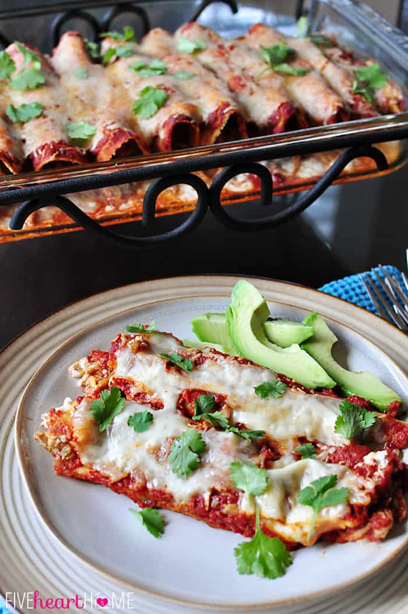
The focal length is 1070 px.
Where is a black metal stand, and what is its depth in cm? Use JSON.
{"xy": [203, 200], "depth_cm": 73.0}
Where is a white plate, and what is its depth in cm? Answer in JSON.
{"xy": [185, 537], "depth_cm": 56.0}
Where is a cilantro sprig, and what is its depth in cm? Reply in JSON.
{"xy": [260, 544], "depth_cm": 53.8}
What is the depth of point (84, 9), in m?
1.004
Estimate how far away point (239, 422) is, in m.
0.585
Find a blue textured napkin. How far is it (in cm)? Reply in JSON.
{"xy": [358, 289], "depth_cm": 77.0}
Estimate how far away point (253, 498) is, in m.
0.545
